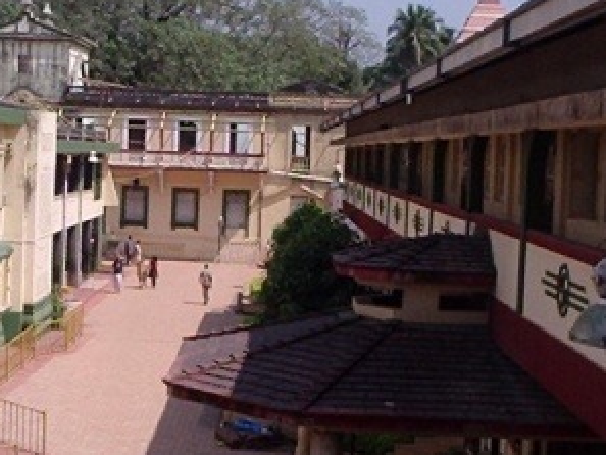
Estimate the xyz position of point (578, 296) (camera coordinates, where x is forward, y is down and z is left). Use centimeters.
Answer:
(1048, 49, -195)

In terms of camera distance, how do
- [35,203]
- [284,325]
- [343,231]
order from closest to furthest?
[284,325] < [343,231] < [35,203]

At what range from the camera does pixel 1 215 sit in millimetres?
33114

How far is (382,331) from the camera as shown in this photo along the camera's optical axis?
13.7 meters

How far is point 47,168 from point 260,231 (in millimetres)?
20750

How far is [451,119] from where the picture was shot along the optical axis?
15.7 m

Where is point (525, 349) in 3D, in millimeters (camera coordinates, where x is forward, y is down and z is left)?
(12223, 1016, -1840)

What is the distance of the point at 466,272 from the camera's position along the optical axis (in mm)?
13670

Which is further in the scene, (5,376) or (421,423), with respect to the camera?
(5,376)

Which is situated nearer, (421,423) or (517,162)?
(421,423)

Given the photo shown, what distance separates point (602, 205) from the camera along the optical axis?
12325 mm

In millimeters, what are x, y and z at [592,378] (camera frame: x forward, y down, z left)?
(9817, 1004, -1921)

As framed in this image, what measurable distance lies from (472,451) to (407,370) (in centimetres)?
834

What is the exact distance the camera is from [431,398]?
12.2 meters

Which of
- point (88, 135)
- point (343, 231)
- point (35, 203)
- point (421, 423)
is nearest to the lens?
point (421, 423)

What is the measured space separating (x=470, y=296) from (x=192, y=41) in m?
55.7

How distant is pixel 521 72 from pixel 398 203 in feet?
35.4

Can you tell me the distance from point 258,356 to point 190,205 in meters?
42.8

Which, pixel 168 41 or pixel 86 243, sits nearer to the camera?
pixel 86 243

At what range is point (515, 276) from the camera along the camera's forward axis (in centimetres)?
1281

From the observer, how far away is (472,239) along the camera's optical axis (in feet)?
47.5

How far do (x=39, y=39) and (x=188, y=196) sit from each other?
8401 millimetres

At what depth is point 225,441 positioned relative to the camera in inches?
941
